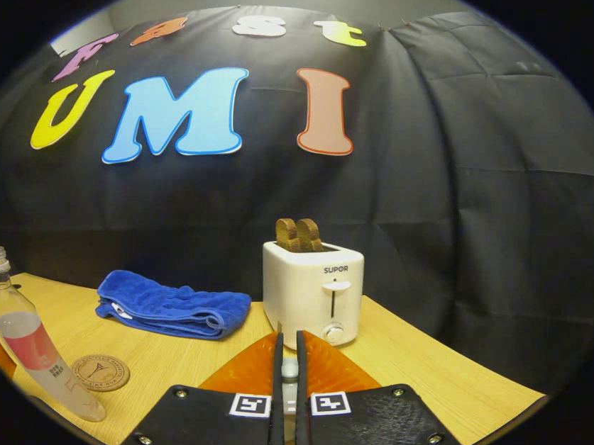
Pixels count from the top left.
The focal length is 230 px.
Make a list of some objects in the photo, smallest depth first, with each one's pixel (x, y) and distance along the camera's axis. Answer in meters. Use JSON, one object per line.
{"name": "white toaster", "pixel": [319, 293], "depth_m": 0.291}
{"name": "blue towel", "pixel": [135, 300], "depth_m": 0.383}
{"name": "blue letter M", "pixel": [209, 100], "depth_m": 0.434}

